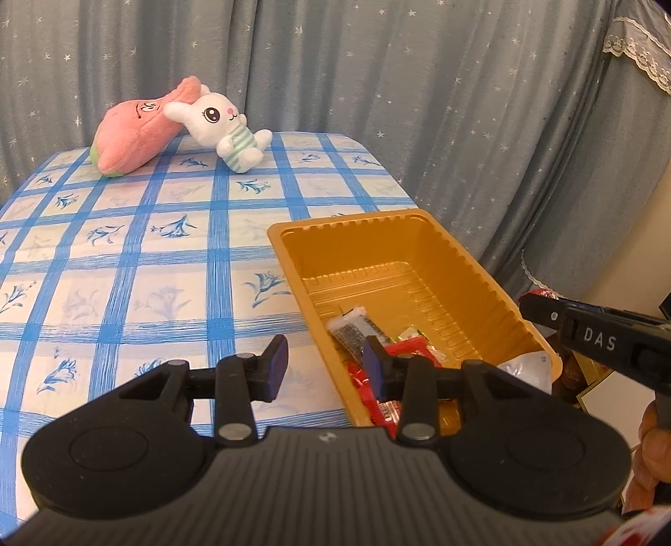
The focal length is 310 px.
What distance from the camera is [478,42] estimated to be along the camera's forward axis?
0.68 m

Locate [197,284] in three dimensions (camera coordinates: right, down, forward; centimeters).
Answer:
(-14.3, 2.0, 32.5)

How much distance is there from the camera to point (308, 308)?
0.25 meters

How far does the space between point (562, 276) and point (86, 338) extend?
54.66 inches

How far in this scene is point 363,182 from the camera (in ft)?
1.81

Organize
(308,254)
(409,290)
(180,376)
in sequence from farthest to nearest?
(409,290) → (308,254) → (180,376)

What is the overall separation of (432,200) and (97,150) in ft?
3.46

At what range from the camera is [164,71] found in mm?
598

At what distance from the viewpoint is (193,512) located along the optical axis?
36 millimetres

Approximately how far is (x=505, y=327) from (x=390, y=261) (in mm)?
169

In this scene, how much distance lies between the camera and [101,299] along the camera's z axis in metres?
0.28

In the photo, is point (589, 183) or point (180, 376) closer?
point (180, 376)

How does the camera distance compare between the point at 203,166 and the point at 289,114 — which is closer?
the point at 203,166

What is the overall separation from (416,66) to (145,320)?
817 mm

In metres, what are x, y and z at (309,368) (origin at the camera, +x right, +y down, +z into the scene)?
(-0.016, 0.093, 0.274)

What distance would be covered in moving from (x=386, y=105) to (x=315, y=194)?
452mm

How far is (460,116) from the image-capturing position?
0.88 meters

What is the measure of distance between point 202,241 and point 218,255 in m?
0.03

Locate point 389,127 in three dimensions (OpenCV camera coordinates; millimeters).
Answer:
(173, -386, 804)

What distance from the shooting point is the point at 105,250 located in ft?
1.08

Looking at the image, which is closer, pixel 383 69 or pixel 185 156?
pixel 185 156

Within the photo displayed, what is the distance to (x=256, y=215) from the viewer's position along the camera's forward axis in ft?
1.40

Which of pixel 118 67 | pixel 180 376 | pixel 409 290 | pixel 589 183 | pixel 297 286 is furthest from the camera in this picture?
pixel 589 183
